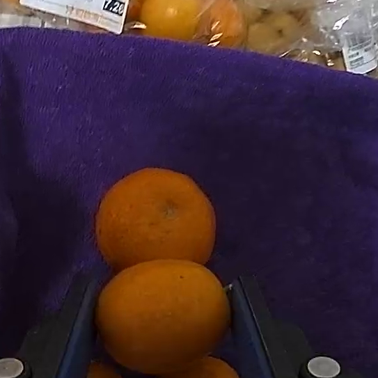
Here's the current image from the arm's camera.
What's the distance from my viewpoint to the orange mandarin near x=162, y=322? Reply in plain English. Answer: Looking through the camera, the orange mandarin near x=162, y=322 is about 101mm away.
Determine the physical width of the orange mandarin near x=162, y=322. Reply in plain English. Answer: To fit around the orange mandarin near x=162, y=322, the fingers should spread 35mm.
